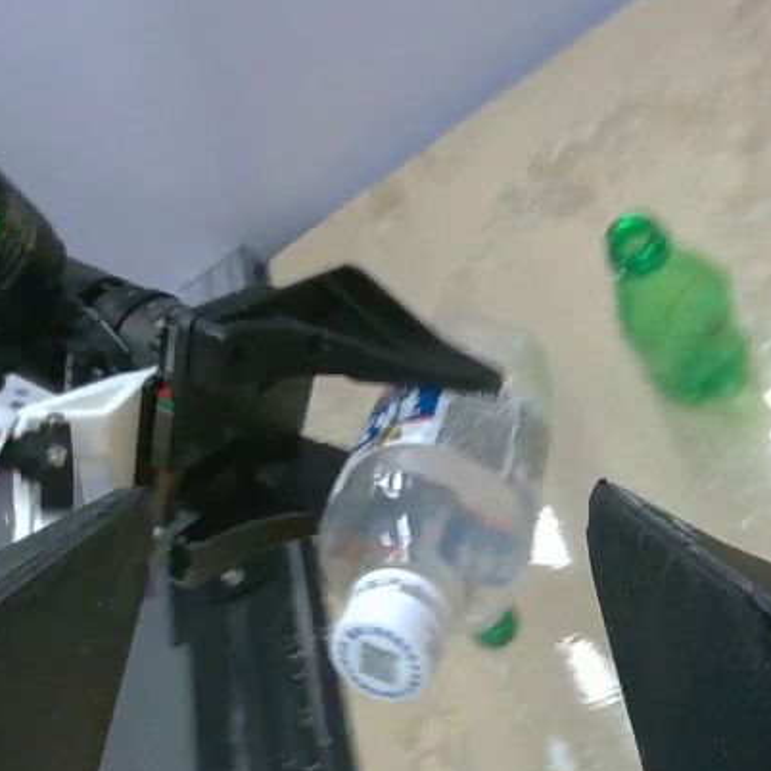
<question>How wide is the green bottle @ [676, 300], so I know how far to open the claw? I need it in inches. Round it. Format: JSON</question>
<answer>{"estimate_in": 2}</answer>
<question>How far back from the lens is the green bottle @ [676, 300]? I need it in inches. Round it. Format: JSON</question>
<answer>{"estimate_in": 15}</answer>
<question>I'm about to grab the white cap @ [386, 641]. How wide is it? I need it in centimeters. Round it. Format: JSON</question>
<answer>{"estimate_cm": 3}</answer>
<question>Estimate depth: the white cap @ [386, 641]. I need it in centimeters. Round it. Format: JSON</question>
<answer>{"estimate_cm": 20}</answer>
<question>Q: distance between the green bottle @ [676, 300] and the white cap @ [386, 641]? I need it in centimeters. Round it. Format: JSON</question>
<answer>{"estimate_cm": 27}</answer>
